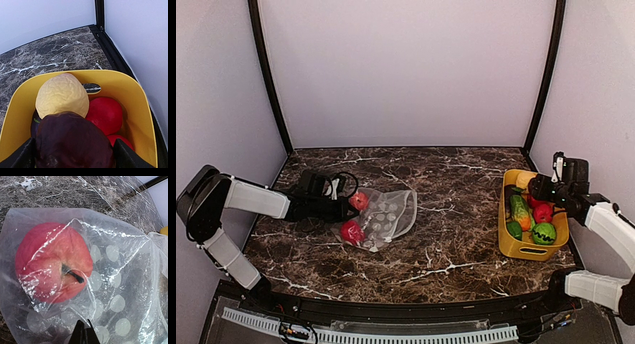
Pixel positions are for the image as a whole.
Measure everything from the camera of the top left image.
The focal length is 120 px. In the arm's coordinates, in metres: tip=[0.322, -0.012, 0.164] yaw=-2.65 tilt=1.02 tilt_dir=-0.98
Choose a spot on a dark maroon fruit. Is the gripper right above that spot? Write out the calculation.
Dark maroon fruit: pixel (74, 140)
Where the gripper would land: (74, 145)
Offset right in the image ≈ 0.004 m
Offset up in the image ≈ 0.001 m
Image right, in the arm's axes = (cos(yaw), sin(yaw)) = (cos(-2.65), sin(-2.65)) = (-0.882, -0.472)
Image up, in the arm's axes = (-sin(yaw), cos(yaw)) = (0.472, -0.882)
Move = offset right · image right + offset up · image up = 0.004 · (-0.882, -0.472) + 0.001 · (0.472, -0.882) = (-0.003, -0.003) m
Target = tip + move = (0.322, -0.012) + (-0.003, -0.003) = (0.319, -0.015) m
Length of the move = √((-0.003)² + (-0.003)²) = 0.004 m
Lined up (within 0.02 m)? 0.004 < 0.02, so yes
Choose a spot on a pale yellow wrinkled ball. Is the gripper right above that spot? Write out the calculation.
Pale yellow wrinkled ball: pixel (62, 95)
Where the gripper would land: (74, 145)
Offset right in the image ≈ -0.018 m
Offset up in the image ≈ 0.060 m
Image right, in the arm's axes = (cos(yaw), sin(yaw)) = (cos(-2.65), sin(-2.65)) = (-0.882, -0.472)
Image up, in the arm's axes = (-sin(yaw), cos(yaw)) = (0.472, -0.882)
Move = offset right · image right + offset up · image up = -0.018 · (-0.882, -0.472) + 0.060 · (0.472, -0.882) = (0.044, -0.044) m
Target = tip + move = (0.322, -0.012) + (0.044, -0.044) = (0.366, -0.056) m
Length of the move = √(0.044² + (-0.044)²) = 0.062 m
Lined up (within 0.02 m)? 0.062 ≥ 0.02, so no
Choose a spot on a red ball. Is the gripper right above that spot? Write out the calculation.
Red ball: pixel (104, 113)
Where the gripper would land: (74, 145)
Offset right in the image ≈ 0.036 m
Offset up in the image ≈ 0.053 m
Image right, in the arm's axes = (cos(yaw), sin(yaw)) = (cos(-2.65), sin(-2.65)) = (-0.882, -0.472)
Image up, in the arm's axes = (-sin(yaw), cos(yaw)) = (0.472, -0.882)
Move = offset right · image right + offset up · image up = 0.036 · (-0.882, -0.472) + 0.053 · (0.472, -0.882) = (-0.007, -0.064) m
Target = tip + move = (0.322, -0.012) + (-0.007, -0.064) = (0.315, -0.076) m
Length of the move = √((-0.007)² + (-0.064)²) = 0.064 m
Lined up (within 0.02 m)? 0.064 ≥ 0.02, so no
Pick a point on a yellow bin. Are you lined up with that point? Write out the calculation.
Yellow bin: pixel (15, 115)
Where the gripper would land: (74, 145)
Offset right in the image ≈ -0.109 m
Offset up in the image ≈ 0.045 m
Image right, in the arm's axes = (cos(yaw), sin(yaw)) = (cos(-2.65), sin(-2.65)) = (-0.882, -0.472)
Image up, in the arm's axes = (-sin(yaw), cos(yaw)) = (0.472, -0.882)
Move = offset right · image right + offset up · image up = -0.109 · (-0.882, -0.472) + 0.045 · (0.472, -0.882) = (0.117, 0.012) m
Target = tip + move = (0.322, -0.012) + (0.117, 0.012) = (0.439, 0.000) m
Length of the move = √(0.117² + 0.012²) = 0.118 m
Lined up (within 0.02 m)? 0.118 ≥ 0.02, so no
